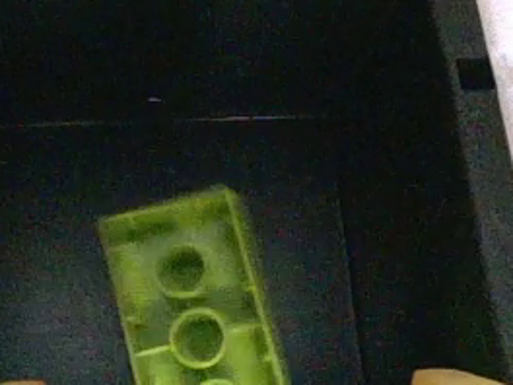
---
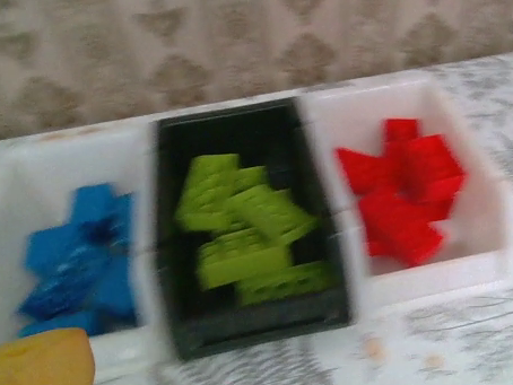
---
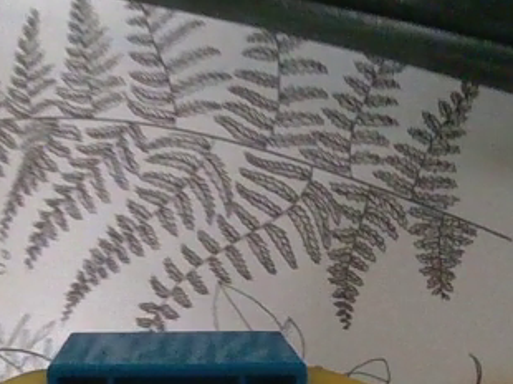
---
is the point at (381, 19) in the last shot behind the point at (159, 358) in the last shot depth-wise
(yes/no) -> yes
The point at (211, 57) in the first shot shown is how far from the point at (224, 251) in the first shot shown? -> about 1.8 inches
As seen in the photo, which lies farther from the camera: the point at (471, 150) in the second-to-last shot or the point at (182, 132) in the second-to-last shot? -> the point at (182, 132) in the second-to-last shot
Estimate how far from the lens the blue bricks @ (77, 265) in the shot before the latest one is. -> about 13.2 inches
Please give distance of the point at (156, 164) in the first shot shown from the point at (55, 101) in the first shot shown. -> about 1.3 inches
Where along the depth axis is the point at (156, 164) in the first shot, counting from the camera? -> about 8.1 inches
